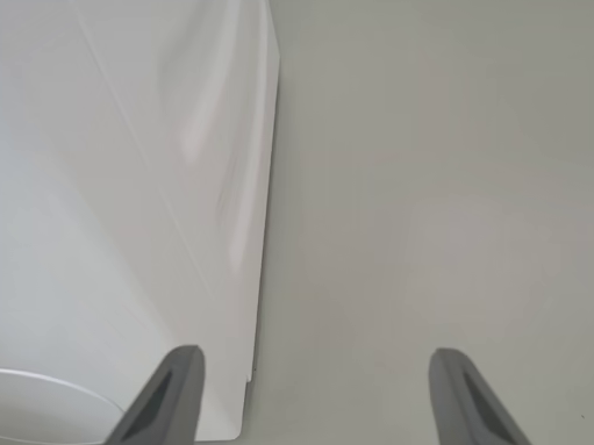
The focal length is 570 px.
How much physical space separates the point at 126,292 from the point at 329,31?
0.519 m

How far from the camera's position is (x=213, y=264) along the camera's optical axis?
30.2 cm

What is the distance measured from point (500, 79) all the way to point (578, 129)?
96 mm

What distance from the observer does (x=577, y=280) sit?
1.294 ft

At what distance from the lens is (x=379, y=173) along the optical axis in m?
0.500

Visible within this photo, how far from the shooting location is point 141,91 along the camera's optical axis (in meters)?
0.228

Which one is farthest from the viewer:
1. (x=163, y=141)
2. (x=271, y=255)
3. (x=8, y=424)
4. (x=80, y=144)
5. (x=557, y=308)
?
(x=271, y=255)

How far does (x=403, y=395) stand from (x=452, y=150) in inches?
9.30

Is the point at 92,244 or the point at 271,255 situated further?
the point at 271,255

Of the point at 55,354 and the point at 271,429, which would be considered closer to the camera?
the point at 55,354

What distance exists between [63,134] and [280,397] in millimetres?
255

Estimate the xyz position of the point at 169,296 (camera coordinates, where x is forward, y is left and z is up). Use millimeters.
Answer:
(238, 55, -32)

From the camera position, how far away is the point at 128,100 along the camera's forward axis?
0.216 meters

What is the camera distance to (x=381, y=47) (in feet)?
2.046

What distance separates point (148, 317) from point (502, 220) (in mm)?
310

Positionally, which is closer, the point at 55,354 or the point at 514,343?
the point at 55,354

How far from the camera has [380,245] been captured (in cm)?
44.6

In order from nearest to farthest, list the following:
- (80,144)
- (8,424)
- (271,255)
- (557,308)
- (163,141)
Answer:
(80,144) < (163,141) < (8,424) < (557,308) < (271,255)

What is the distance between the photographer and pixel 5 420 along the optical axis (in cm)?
31.5

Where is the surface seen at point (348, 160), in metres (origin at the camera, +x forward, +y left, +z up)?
(0.517, -0.044, 0.053)

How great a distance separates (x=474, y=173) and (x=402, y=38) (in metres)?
0.215

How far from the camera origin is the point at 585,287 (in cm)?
38.9

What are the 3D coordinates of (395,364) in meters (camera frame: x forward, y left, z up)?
(0.375, -0.065, -0.096)
